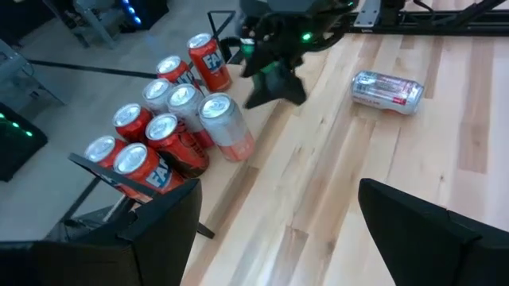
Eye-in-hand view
If a person looks straight into the lens, is the silver can at column 382, row 91 on their left side relative to the red can at column 205, row 56?
yes

Suppose the silver can at column 382, row 91 is moved to where the red can at column 205, row 56 now sits. Which way does it go in the image, right or left?
left

